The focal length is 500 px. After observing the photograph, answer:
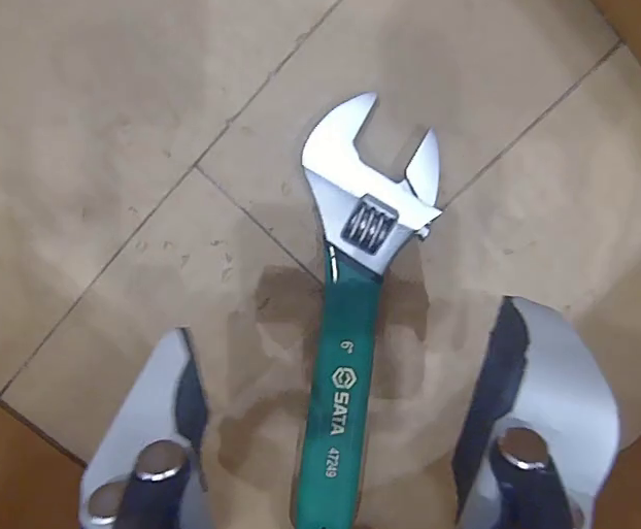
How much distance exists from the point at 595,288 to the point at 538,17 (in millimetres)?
83

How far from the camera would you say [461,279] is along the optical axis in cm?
15.9

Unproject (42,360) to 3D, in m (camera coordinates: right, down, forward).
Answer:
(-0.096, 0.033, 0.170)

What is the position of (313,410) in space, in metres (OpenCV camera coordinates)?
(-0.004, 0.048, 0.158)

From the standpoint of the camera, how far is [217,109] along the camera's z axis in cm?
15.2

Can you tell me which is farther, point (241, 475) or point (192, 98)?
point (241, 475)

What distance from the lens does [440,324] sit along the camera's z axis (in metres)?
0.162

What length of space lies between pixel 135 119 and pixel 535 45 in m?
0.117

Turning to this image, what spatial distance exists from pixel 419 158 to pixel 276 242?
0.166 ft

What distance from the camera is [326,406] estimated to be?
0.512 ft

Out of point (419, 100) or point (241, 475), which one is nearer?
point (419, 100)

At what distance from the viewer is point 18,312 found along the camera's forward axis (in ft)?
0.548

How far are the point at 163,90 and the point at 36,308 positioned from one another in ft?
0.269

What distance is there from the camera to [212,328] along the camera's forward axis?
0.166m

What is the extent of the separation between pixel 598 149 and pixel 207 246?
0.406ft

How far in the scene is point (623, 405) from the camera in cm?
16.5

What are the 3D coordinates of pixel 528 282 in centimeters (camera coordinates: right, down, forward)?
(6.6, 0.6, 15.8)

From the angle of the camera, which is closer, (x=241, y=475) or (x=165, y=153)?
(x=165, y=153)

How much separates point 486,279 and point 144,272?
0.361 feet

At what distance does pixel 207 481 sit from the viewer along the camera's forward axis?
177mm

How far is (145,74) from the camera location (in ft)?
0.496
